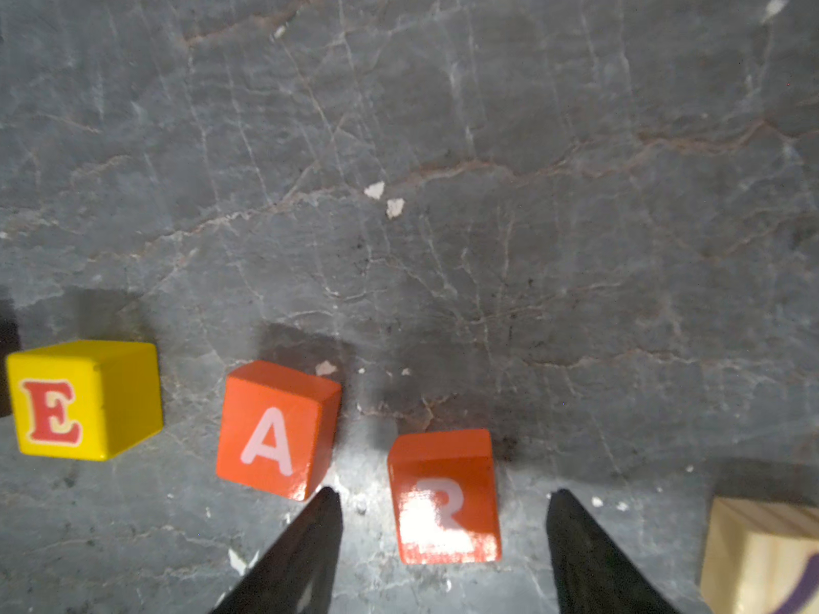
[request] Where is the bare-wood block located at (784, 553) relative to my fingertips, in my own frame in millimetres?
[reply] About 86 mm to the right, 4 mm down and 9 mm back.
